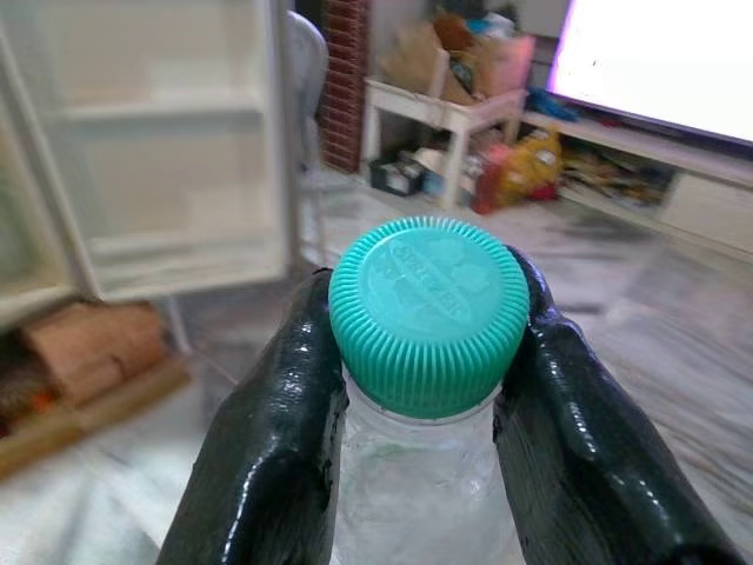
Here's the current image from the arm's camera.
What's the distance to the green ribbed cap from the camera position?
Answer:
about 2.9 in
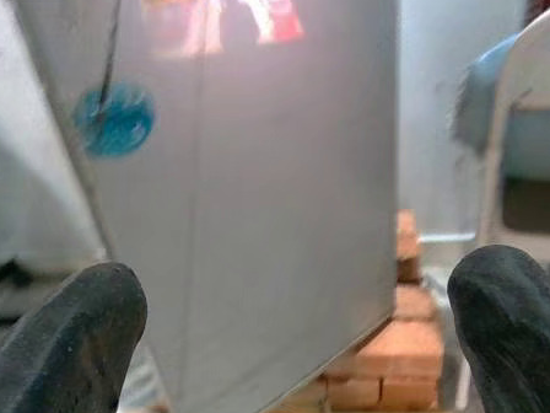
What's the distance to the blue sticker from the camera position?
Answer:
about 17.2 in
